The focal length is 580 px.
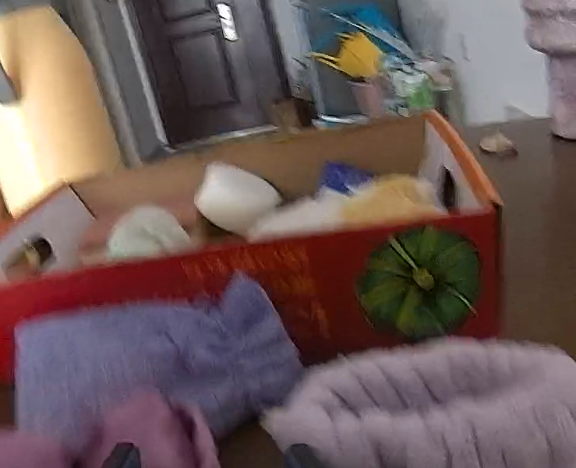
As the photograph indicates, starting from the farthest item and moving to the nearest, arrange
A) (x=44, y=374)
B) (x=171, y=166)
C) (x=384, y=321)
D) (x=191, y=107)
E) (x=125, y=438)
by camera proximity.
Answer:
(x=191, y=107) → (x=171, y=166) → (x=384, y=321) → (x=44, y=374) → (x=125, y=438)

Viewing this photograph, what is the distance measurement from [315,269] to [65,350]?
0.392 ft

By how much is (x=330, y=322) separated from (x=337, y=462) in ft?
0.40

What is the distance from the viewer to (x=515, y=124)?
0.66m

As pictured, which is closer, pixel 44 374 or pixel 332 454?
pixel 332 454

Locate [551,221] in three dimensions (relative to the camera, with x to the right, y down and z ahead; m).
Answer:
(0.191, -0.014, 0.390)

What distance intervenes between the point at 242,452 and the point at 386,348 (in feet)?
0.29

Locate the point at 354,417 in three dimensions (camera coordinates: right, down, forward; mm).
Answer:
(20, 52, 160)

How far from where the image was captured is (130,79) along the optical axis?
4524 millimetres

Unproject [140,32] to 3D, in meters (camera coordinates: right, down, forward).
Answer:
(-1.211, -1.774, 4.698)

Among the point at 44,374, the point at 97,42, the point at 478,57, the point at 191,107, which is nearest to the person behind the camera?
the point at 44,374

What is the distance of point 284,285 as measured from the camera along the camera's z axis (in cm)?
26.7

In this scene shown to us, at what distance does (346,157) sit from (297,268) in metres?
0.22

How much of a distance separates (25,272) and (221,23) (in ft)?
15.19

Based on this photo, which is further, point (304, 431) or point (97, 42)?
point (97, 42)

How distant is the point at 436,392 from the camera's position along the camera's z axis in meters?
0.17

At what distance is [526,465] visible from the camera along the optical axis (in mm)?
146

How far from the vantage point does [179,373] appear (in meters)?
0.23

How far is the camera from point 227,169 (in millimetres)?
467

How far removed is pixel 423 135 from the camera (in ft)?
1.50

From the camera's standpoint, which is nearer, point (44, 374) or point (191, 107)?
point (44, 374)

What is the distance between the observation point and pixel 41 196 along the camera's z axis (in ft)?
1.52
